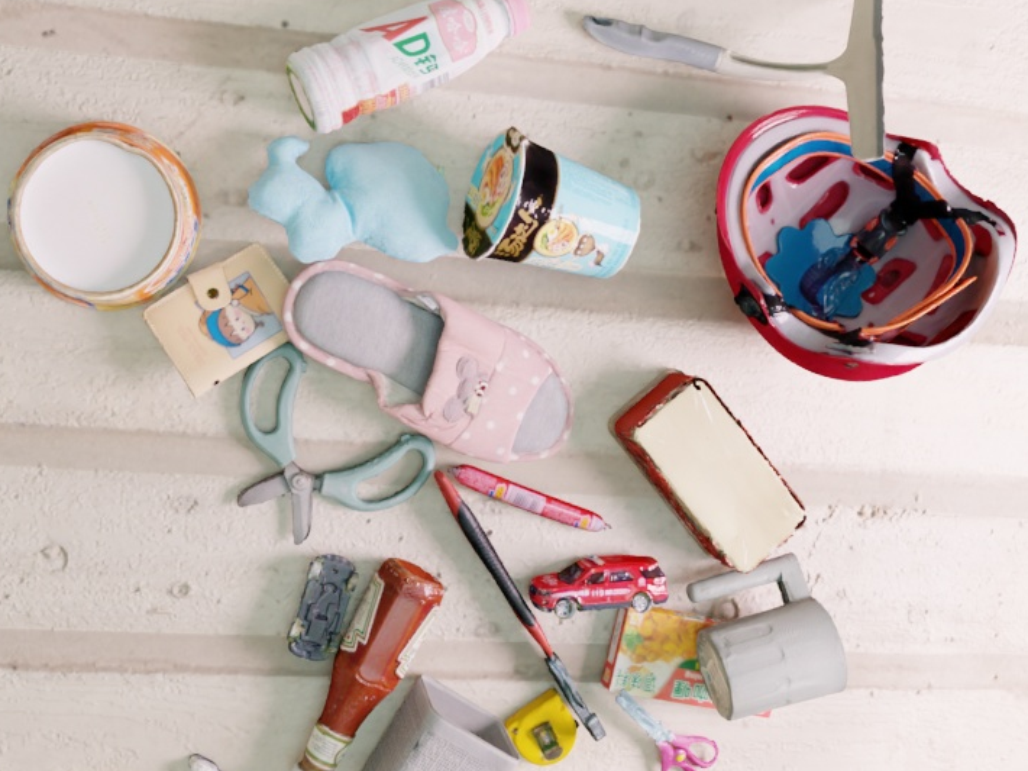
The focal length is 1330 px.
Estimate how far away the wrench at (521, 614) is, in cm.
113.4
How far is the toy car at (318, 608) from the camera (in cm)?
110.8
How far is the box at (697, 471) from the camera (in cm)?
113.4
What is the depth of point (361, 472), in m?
1.093
